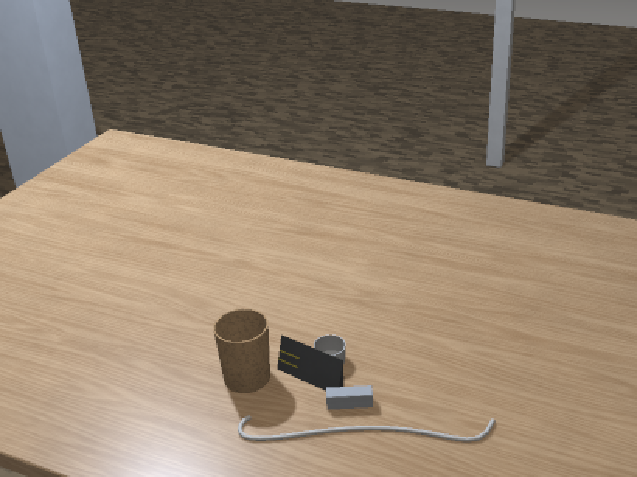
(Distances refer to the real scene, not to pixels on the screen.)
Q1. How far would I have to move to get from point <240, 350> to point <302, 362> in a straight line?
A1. About 9.8 centimetres

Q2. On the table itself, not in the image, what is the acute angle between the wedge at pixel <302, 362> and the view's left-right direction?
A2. About 35 degrees

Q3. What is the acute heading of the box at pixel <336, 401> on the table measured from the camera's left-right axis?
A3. About 1 degree

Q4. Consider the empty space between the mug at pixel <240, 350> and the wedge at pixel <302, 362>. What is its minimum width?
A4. About 1.1 centimetres

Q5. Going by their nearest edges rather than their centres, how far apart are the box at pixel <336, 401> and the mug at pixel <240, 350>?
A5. About 8.7 centimetres

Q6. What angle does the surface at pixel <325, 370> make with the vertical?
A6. About 18 degrees

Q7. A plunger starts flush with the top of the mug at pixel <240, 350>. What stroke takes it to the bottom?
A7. About 8.2 centimetres

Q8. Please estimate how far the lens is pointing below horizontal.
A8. About 32 degrees

